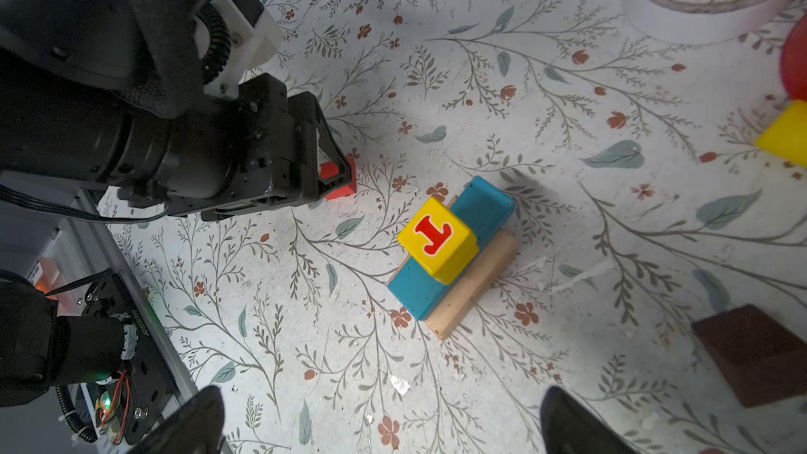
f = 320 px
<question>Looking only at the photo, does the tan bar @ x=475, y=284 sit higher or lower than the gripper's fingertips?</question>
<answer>higher</answer>
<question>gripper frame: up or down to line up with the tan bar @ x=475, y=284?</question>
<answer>down</answer>
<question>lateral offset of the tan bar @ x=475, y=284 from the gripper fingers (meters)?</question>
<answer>0.060 right</answer>
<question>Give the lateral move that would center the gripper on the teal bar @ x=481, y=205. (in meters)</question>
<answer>0.063 right</answer>
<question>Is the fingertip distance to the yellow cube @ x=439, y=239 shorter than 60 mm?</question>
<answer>no</answer>
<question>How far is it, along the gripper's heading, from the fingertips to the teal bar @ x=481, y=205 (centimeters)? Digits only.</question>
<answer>11.8</answer>
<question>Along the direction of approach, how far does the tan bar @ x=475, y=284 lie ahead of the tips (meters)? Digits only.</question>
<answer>0.100</answer>
